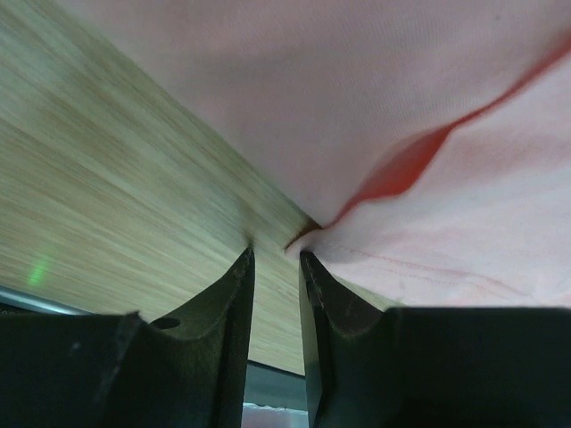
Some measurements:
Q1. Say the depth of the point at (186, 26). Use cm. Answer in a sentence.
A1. Measured from the camera, the point at (186, 26) is 7.3 centimetres away.

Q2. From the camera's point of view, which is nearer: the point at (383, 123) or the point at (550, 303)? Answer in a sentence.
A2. Of the point at (383, 123) and the point at (550, 303), the camera is closer to the point at (383, 123).

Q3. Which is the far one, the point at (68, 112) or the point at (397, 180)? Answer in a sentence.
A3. Between the point at (68, 112) and the point at (397, 180), the greater distance from the camera belongs to the point at (397, 180).

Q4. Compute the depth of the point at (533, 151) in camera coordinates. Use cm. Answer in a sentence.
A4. The range from the camera to the point at (533, 151) is 9.5 centimetres.

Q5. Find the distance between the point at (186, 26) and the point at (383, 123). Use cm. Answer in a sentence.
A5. From the point at (186, 26) to the point at (383, 123) it is 5.5 centimetres.

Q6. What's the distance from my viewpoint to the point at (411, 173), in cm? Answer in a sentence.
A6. The point at (411, 173) is at a depth of 10.7 centimetres.

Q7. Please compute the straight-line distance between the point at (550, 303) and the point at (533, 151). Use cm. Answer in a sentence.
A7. Measured in 3D, the distance from the point at (550, 303) to the point at (533, 151) is 15.1 centimetres.

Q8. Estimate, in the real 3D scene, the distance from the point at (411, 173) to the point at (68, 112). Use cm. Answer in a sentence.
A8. As the crow flies, the point at (411, 173) to the point at (68, 112) is 9.6 centimetres.

